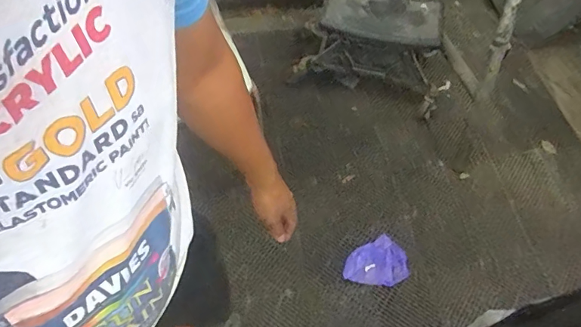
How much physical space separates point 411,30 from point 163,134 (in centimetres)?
146.4

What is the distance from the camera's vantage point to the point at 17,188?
0.26m

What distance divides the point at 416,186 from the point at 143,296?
56.45 inches

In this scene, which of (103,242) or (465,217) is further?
(465,217)

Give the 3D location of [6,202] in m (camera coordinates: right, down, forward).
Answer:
(-0.173, 0.023, 0.263)

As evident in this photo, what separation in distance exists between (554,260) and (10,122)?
1748 millimetres

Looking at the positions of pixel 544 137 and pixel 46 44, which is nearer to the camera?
pixel 46 44

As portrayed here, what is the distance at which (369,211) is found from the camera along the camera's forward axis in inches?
64.78

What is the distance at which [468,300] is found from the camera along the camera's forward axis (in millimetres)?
1478

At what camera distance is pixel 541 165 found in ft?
5.85

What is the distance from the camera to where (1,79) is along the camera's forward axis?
215 millimetres

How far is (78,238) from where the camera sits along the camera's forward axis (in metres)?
0.31

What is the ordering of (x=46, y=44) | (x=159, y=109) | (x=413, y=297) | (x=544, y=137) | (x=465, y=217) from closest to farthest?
1. (x=46, y=44)
2. (x=159, y=109)
3. (x=413, y=297)
4. (x=465, y=217)
5. (x=544, y=137)

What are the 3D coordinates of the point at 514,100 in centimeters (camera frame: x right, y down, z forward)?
(94.1, -26.6, 191.6)

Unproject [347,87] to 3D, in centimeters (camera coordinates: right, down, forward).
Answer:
(23.3, -31.4, 185.4)

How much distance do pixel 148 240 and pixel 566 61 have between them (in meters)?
2.27

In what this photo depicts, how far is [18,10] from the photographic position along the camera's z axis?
215mm

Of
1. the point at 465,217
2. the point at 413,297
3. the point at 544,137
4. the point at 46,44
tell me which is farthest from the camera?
the point at 544,137

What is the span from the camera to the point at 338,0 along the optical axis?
1687mm

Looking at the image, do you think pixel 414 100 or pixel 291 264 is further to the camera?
pixel 414 100

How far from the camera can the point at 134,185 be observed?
1.091ft

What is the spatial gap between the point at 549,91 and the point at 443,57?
1.934 ft

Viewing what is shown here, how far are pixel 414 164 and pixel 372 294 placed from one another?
0.55 m
